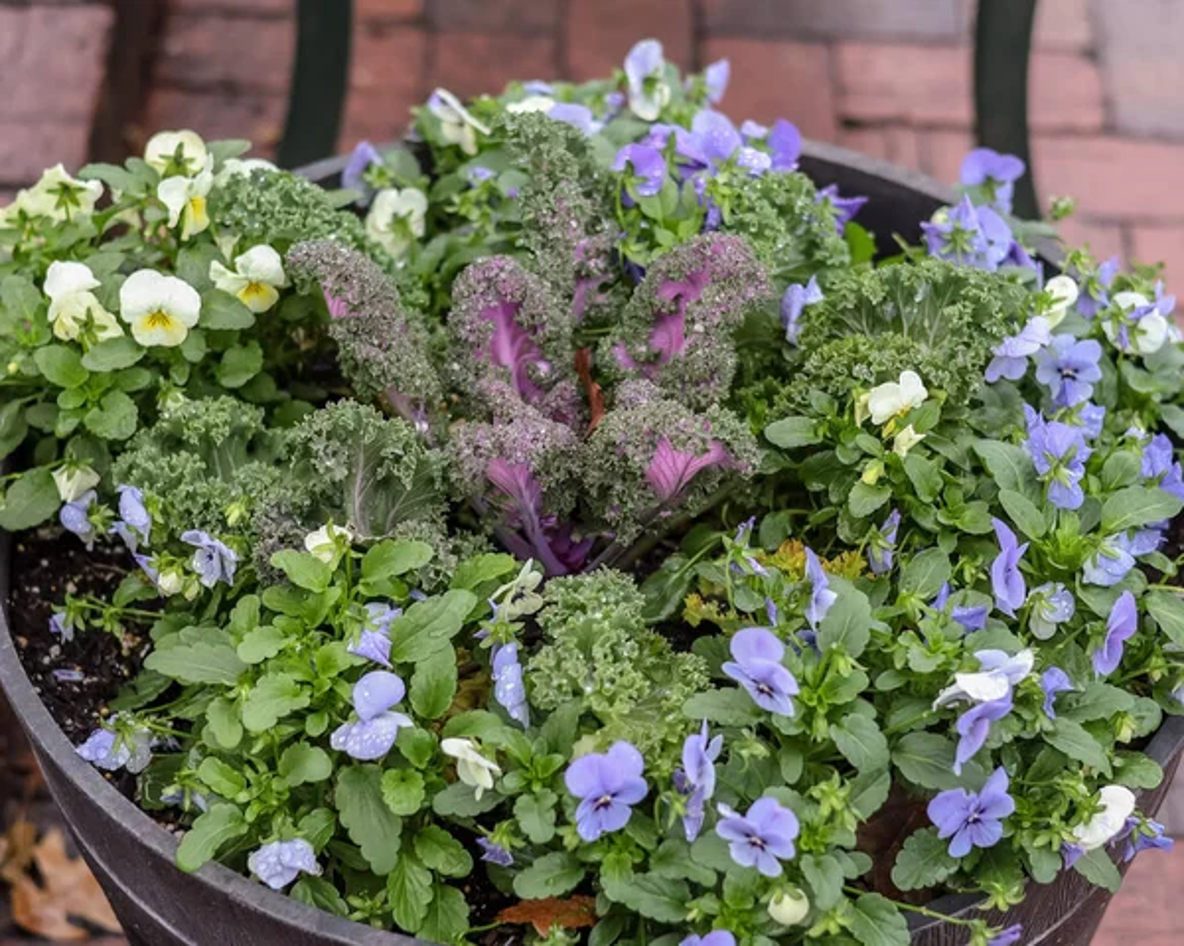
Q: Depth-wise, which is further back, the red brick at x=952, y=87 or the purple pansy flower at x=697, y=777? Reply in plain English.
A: Out of the red brick at x=952, y=87 and the purple pansy flower at x=697, y=777, the one further from the camera is the red brick.
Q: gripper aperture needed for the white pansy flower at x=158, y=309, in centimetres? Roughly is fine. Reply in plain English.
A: Edge to edge, the white pansy flower at x=158, y=309 spans 3 cm.
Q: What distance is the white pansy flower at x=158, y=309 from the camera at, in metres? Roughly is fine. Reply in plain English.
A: The depth of the white pansy flower at x=158, y=309 is 0.98 m.
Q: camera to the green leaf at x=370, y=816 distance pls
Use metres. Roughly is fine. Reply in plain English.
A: Along the camera's viewing axis, the green leaf at x=370, y=816 is 0.87 m out.
